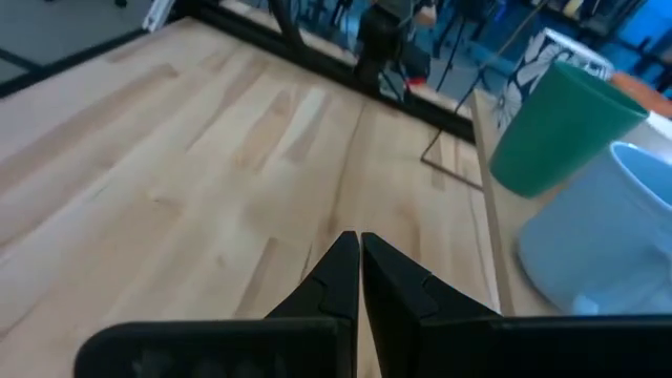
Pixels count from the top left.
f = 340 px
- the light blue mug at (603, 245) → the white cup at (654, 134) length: 176 mm
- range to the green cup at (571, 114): 252 mm
